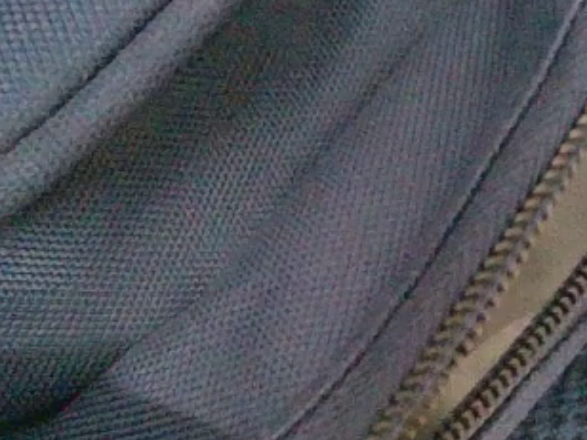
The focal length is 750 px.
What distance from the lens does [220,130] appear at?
0.11 metres

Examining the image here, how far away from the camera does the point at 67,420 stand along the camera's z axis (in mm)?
101

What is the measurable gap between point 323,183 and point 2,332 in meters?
0.05

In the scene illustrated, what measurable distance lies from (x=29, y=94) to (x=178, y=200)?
0.02 metres

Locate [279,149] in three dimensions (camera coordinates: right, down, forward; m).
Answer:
(-0.002, -0.010, 0.111)

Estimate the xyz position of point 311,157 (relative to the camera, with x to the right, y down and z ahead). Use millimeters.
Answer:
(3, -9, 111)

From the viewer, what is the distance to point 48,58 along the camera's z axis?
0.10 m

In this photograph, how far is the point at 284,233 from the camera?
0.11 metres

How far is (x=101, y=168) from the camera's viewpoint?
0.10 metres

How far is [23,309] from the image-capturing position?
10.2cm

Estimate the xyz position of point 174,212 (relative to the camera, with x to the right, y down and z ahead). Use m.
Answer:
(-0.017, -0.001, 0.108)

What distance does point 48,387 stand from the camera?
0.336 feet

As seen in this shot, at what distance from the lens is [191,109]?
0.355 ft

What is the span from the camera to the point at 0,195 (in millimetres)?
99

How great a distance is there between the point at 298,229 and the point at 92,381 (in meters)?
0.04

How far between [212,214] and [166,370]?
23mm
